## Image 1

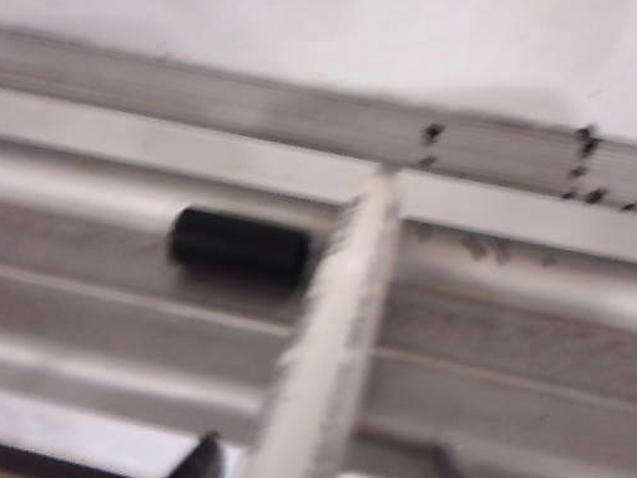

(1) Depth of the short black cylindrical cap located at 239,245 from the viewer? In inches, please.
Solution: about 5.5 inches
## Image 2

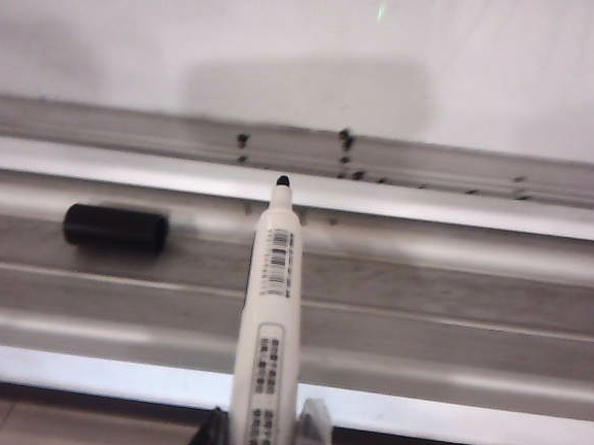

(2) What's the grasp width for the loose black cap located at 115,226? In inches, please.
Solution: about 0.6 inches
